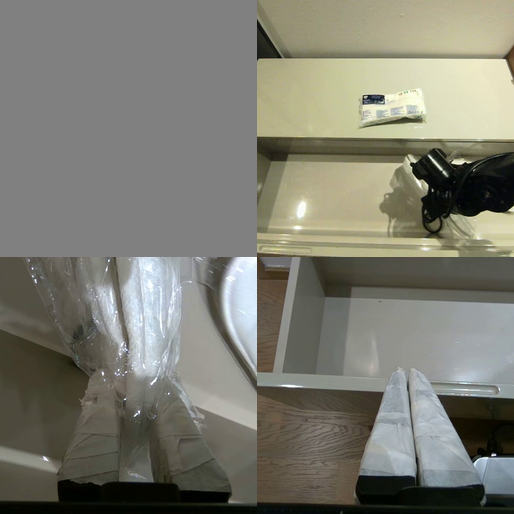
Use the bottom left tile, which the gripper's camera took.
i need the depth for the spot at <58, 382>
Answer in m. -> Around 0.234 m.
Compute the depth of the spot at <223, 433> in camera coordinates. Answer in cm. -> Around 34.2 cm.
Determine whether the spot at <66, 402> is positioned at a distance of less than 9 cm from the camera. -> No.
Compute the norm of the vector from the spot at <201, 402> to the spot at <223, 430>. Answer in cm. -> Around 5.2 cm.
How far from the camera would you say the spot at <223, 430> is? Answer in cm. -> Around 34.9 cm.
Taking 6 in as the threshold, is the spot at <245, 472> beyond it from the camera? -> Yes.
